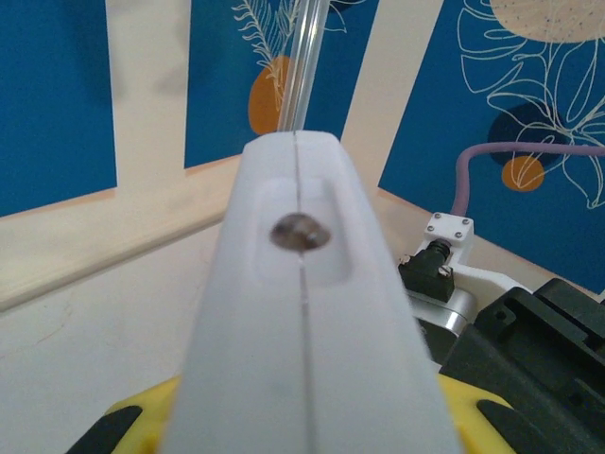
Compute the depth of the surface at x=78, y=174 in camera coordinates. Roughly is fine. 50 cm.
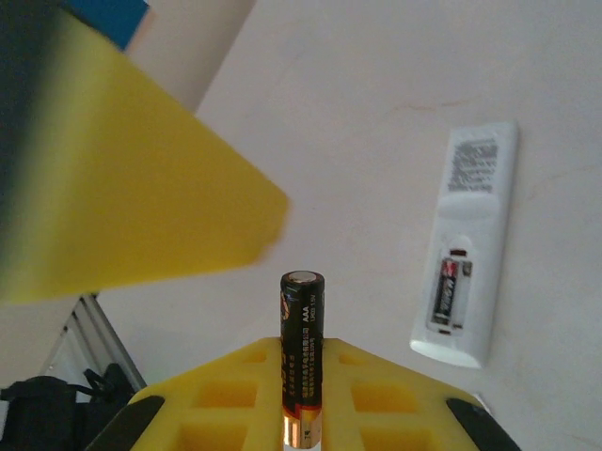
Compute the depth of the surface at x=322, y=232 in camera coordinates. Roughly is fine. 37 cm.
